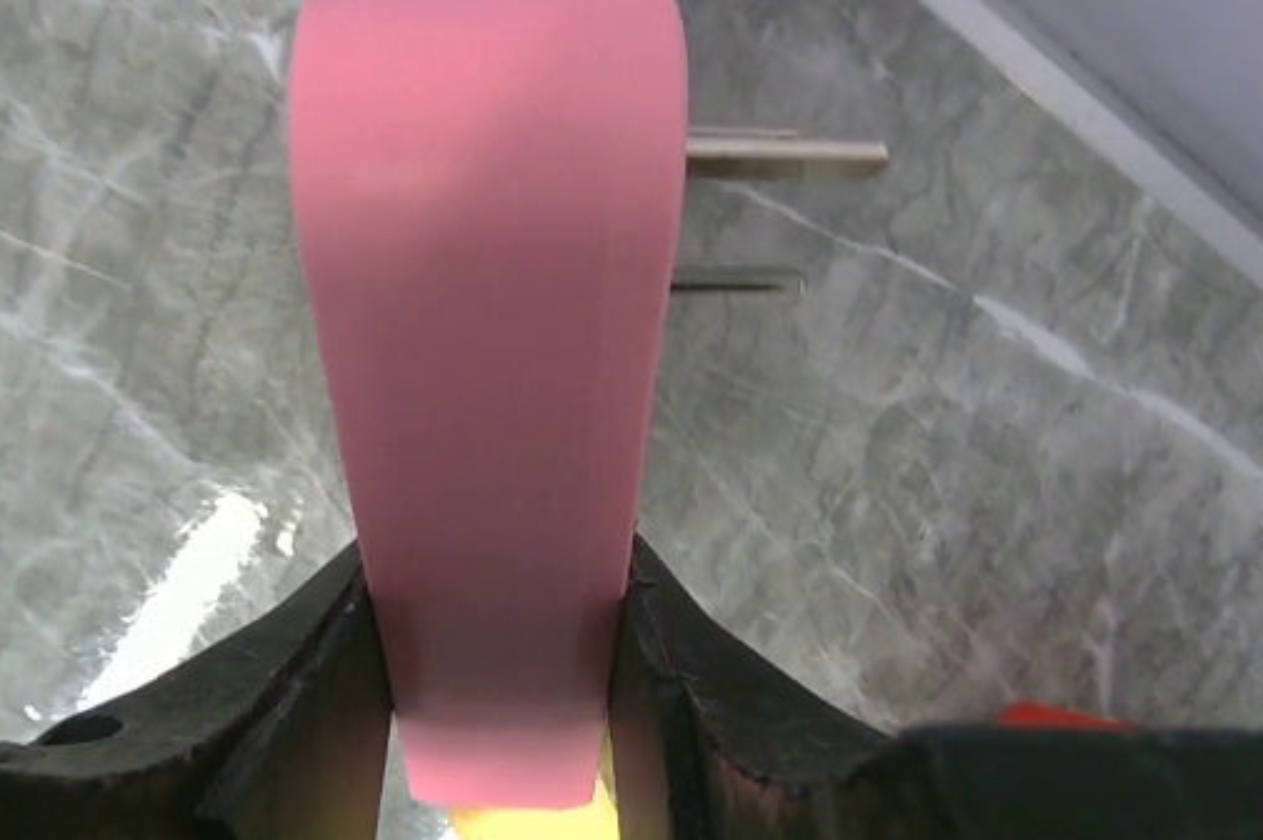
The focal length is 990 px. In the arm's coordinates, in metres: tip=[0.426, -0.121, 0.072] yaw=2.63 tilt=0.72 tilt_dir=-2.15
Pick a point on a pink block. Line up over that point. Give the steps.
Pink block: pixel (486, 101)
Going straight down, the gripper lands at: (501, 557)
Gap right in the image ≈ -0.001 m
Gap up in the image ≈ 0.055 m
Image right, in the arm's axes = (cos(yaw), sin(yaw)) = (cos(2.63), sin(2.63)) = (-0.872, 0.490)
Image up, in the arm's axes = (-sin(yaw), cos(yaw)) = (-0.490, -0.872)
Move = gap right * image right + gap up * image up = -0.001 * (-0.872, 0.490) + 0.055 * (-0.490, -0.872) = (-0.026, -0.048) m
Target = tip + move = (0.426, -0.121) + (-0.026, -0.048) = (0.400, -0.169) m
Length of the move = sqrt((-0.026)^2 + (-0.048)^2) = 0.055 m
Lined up to begin with (within 0.02 m)? 0.055 >= 0.02, so no
